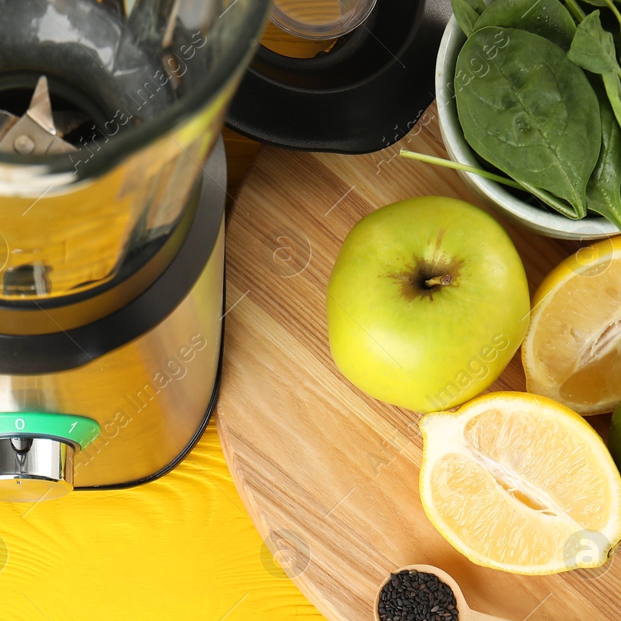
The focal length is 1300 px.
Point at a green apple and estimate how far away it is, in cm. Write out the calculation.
Pixel: (425, 302)
Opposite edges: (396, 405), (459, 201)
Apparent size = √((459 - 396)² + (405 - 201)²) = 214 px
Actual size ≈ 8.3 cm
Distance = focal length · actual size / apparent size = 1300 · 8.3 / 214 = 50.4 cm
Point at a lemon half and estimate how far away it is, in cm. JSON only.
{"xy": [522, 485], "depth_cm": 52.5}
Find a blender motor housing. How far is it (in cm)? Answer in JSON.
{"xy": [20, 371], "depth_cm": 42.1}
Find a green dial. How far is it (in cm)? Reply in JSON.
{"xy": [20, 426], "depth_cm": 45.3}
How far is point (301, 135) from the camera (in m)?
0.509
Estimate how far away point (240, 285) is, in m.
0.552
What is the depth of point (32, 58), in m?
0.451
